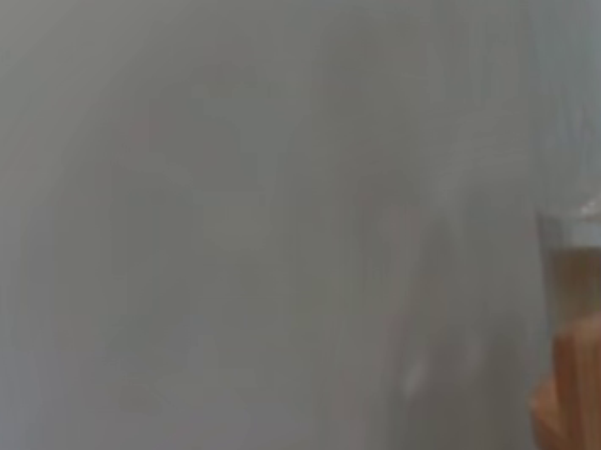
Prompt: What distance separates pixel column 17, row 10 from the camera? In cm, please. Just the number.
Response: 34.1

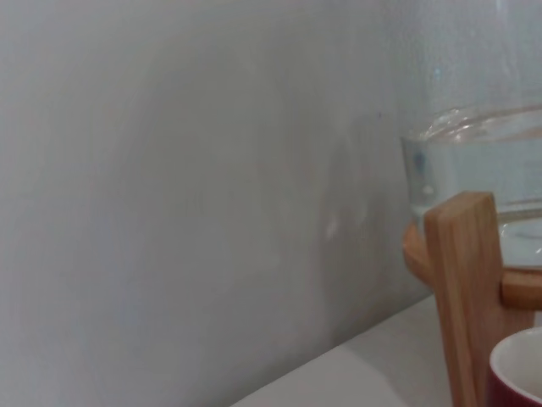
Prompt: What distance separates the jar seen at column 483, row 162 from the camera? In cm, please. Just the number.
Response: 25.2

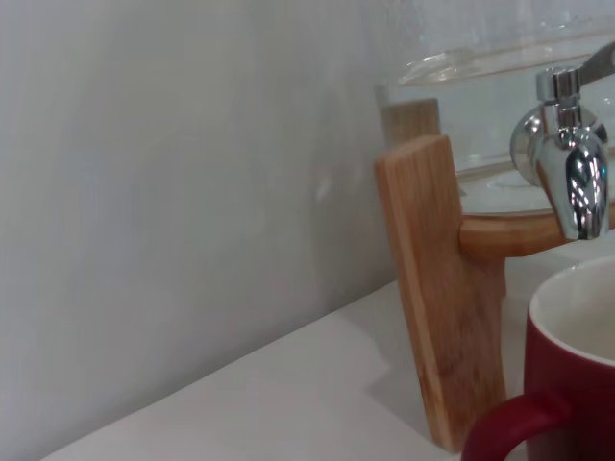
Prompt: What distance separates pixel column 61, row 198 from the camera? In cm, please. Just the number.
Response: 33.0

